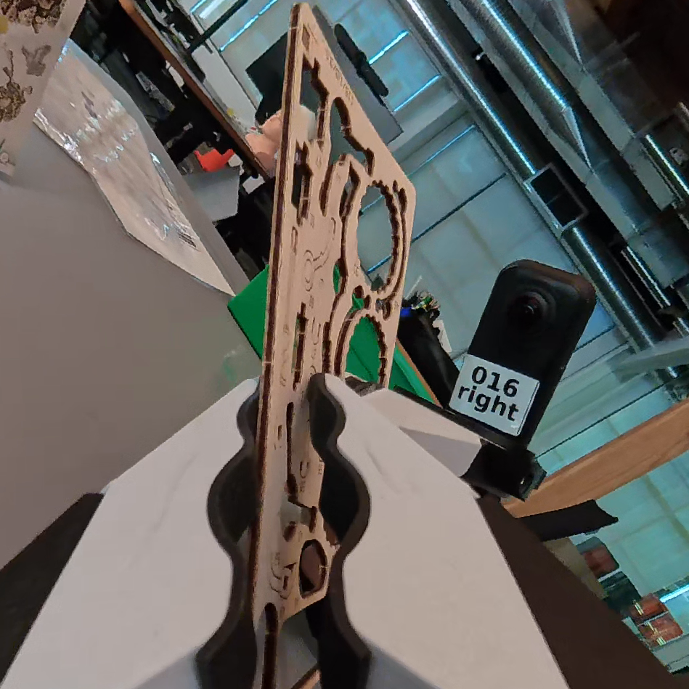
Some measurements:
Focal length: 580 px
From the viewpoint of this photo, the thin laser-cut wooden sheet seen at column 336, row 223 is 0.16m away.
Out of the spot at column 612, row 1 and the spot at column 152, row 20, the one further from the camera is the spot at column 612, row 1.
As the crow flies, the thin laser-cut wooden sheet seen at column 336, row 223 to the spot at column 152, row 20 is 2.51m.
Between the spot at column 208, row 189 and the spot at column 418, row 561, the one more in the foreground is the spot at column 418, row 561.
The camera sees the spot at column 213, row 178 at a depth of 3.28m.
